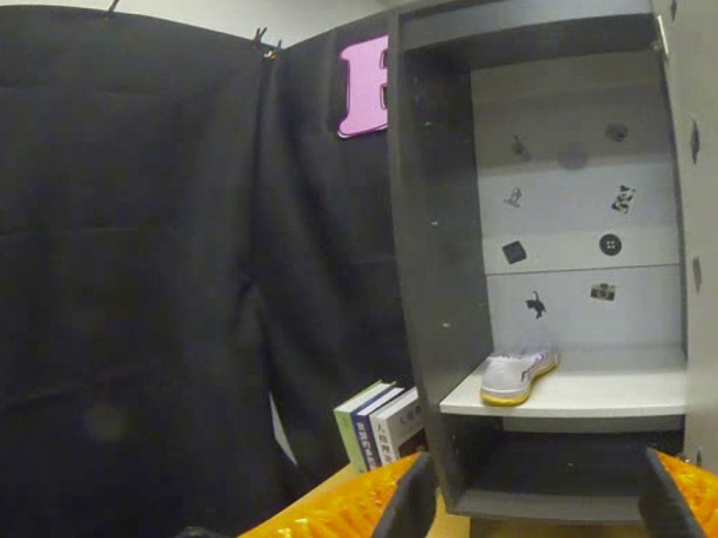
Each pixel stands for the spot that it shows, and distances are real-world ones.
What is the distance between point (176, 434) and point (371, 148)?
83.0 centimetres

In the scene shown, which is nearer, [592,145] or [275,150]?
[592,145]

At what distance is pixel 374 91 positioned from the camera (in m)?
0.94

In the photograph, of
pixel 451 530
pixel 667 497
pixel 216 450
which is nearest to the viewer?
pixel 667 497

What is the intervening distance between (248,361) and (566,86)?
98.7cm

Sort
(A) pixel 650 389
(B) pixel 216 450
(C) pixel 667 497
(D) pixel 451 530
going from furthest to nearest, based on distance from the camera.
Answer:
1. (B) pixel 216 450
2. (D) pixel 451 530
3. (A) pixel 650 389
4. (C) pixel 667 497

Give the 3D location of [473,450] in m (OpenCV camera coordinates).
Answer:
(0.161, 0.329, 0.651)

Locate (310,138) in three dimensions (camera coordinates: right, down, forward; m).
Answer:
(-0.131, -0.334, 1.016)

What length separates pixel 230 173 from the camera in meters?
1.13

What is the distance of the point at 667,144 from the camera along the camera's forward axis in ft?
1.96

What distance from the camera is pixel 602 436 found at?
664 mm

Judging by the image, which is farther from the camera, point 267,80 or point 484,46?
point 267,80

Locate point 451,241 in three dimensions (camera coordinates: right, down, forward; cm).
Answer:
(13.9, -4.8, 67.5)

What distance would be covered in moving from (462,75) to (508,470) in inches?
31.29

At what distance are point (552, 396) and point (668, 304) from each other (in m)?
0.30

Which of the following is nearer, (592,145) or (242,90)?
(592,145)

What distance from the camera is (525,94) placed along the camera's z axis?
28.92 inches

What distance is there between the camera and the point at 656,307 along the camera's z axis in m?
0.62

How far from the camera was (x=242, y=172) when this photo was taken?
1.13 meters

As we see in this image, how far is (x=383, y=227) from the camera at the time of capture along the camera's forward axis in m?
0.93

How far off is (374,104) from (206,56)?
538mm

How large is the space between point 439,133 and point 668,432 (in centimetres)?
70.0

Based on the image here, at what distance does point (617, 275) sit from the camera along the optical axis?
0.66 meters
